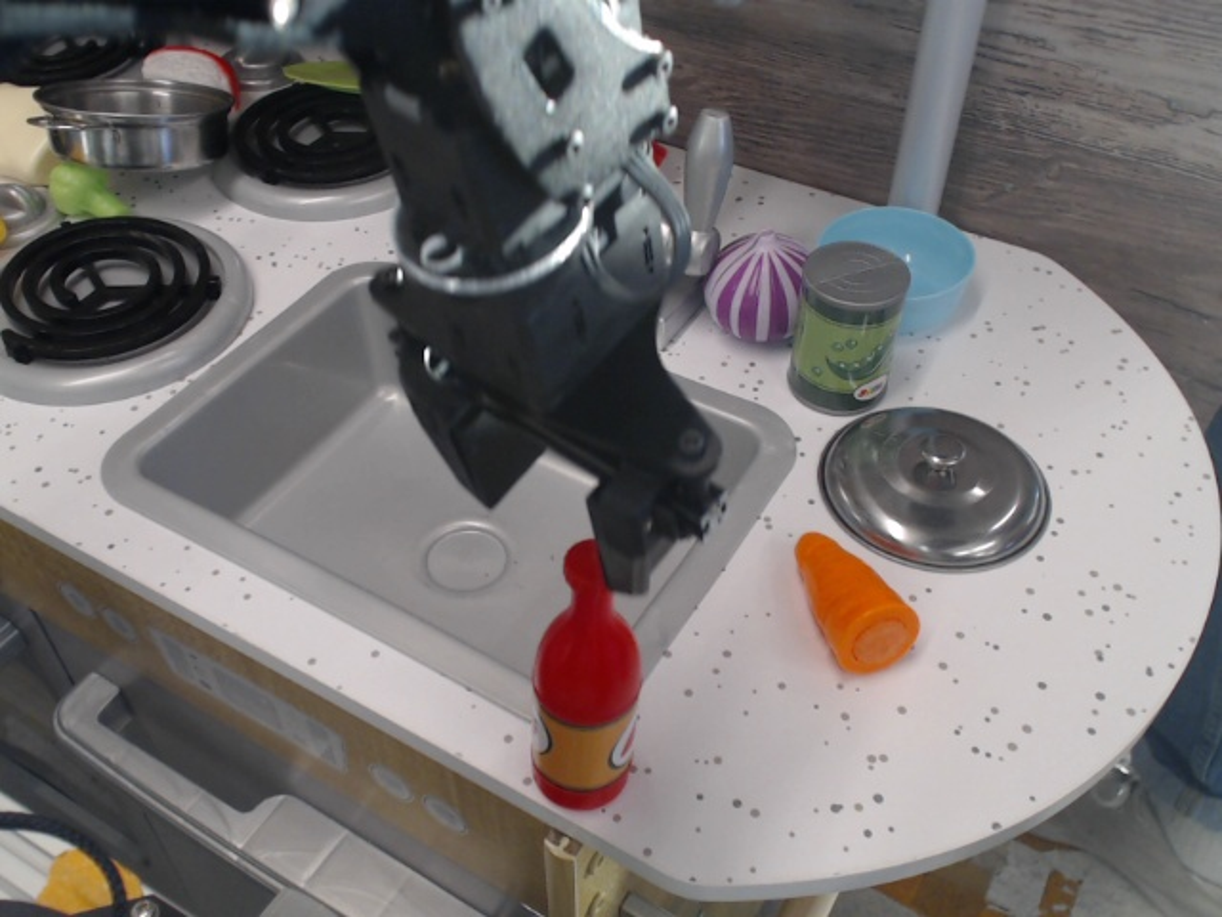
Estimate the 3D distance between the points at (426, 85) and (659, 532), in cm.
11.6
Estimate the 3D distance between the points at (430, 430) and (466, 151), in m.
0.121
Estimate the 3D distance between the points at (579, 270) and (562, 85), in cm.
4.3
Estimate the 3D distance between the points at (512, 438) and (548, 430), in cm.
5.2
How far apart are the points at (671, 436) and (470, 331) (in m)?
0.048
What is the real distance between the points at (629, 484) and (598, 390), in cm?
2.2
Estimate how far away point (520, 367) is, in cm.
24.4
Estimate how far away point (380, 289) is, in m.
0.284
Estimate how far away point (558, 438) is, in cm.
27.6
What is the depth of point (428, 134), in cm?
19.8
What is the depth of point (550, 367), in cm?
24.6
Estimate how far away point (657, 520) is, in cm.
26.7
